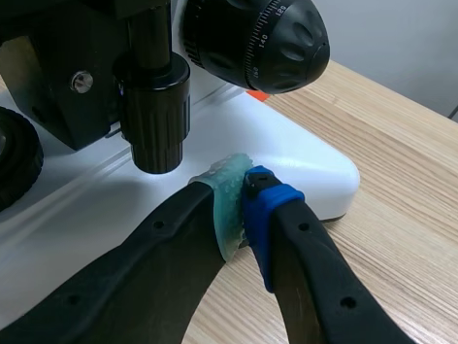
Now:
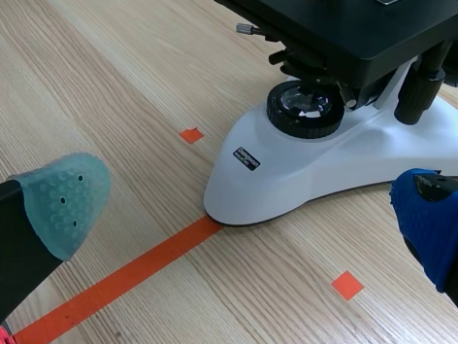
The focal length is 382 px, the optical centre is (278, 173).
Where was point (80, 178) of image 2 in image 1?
moved
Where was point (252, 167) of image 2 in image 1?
out of view
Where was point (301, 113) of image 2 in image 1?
out of view
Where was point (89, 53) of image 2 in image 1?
out of view
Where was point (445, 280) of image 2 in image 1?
on the gripper
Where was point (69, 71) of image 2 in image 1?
out of view
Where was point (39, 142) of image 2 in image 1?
out of view
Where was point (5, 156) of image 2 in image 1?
out of view
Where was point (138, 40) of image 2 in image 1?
out of view
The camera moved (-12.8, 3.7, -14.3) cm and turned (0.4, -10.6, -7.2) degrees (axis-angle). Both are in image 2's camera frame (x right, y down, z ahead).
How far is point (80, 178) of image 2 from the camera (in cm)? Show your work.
In image 1: it moved, so can't triangulate
Depth ≈ 9.8 cm
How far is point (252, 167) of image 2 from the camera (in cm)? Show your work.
In image 1: out of view, so can't triangulate
Depth ≈ 29.6 cm
